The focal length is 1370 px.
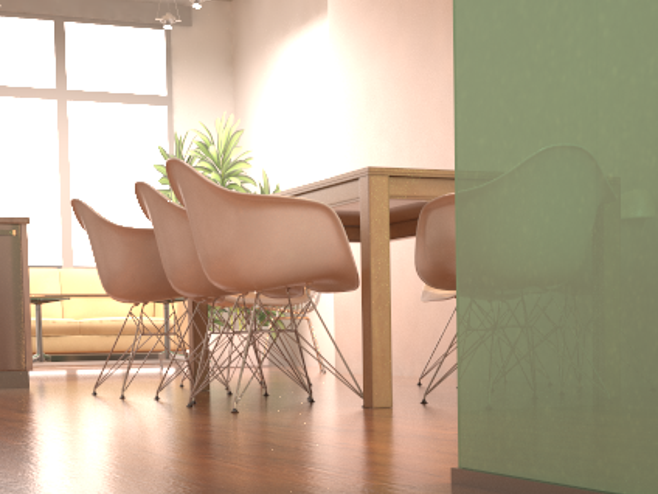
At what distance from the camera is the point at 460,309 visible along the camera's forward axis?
224cm

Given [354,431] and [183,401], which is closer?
[354,431]

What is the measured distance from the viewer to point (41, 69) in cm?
1265

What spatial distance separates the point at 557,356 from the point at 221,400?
3.63 metres

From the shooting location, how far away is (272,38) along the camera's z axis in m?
12.4

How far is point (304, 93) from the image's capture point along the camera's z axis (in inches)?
461

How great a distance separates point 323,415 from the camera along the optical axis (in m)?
4.27

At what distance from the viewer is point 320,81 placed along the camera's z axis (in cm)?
1139

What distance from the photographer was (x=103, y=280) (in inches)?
239

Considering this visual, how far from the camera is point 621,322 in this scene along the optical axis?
1822 mm

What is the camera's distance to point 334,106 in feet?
30.6

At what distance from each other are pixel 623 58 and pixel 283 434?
6.10ft

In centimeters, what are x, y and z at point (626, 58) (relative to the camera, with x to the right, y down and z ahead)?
(39, -24, 183)

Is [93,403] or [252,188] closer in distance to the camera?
[93,403]

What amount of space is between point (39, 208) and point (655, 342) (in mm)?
11212

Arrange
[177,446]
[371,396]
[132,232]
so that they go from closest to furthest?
[177,446] < [371,396] < [132,232]

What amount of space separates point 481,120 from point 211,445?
1282 millimetres

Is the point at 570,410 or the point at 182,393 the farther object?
the point at 182,393

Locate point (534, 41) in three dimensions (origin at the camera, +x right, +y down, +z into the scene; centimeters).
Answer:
(30, -29, 205)

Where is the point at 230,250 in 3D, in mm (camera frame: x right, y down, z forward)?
(-330, 17, 4676)

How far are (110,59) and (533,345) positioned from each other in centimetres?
1125

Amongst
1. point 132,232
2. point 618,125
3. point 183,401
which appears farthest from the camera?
point 132,232

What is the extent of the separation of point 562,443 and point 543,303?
8.2 inches
